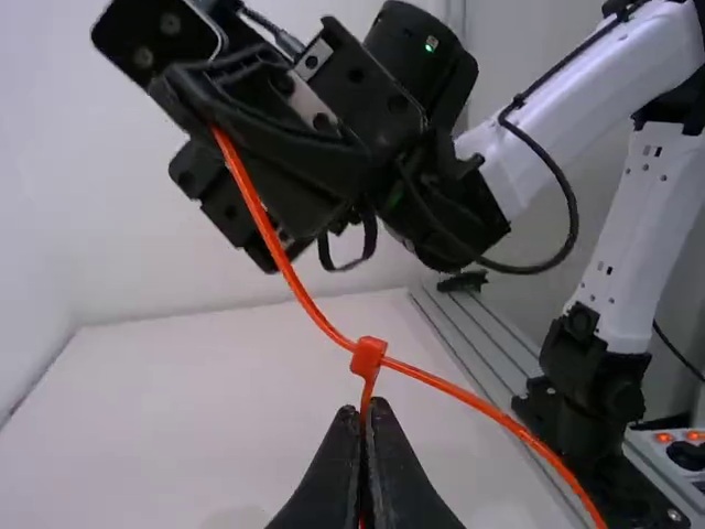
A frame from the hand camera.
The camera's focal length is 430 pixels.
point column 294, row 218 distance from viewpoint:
164 mm
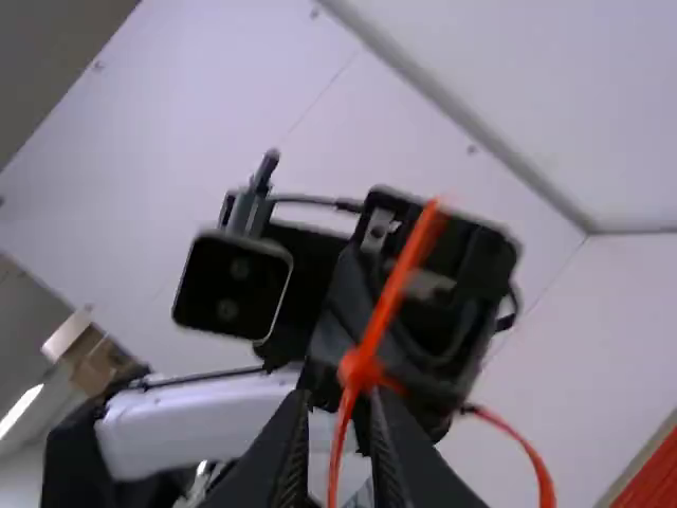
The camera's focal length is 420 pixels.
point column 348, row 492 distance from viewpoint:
827 mm
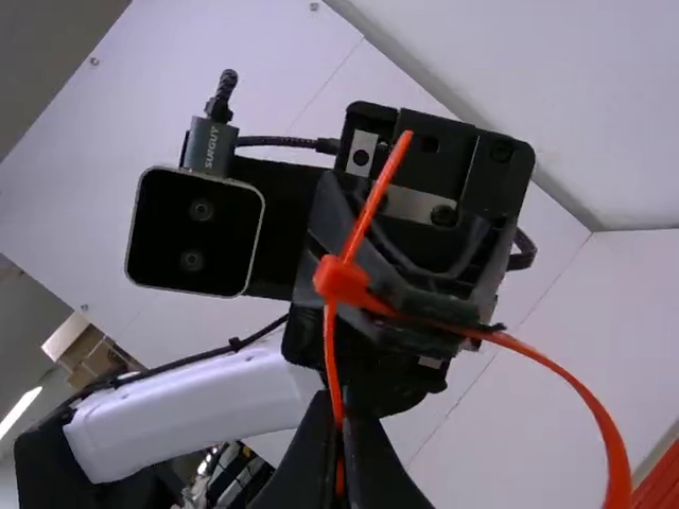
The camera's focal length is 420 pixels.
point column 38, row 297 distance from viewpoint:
2656 mm
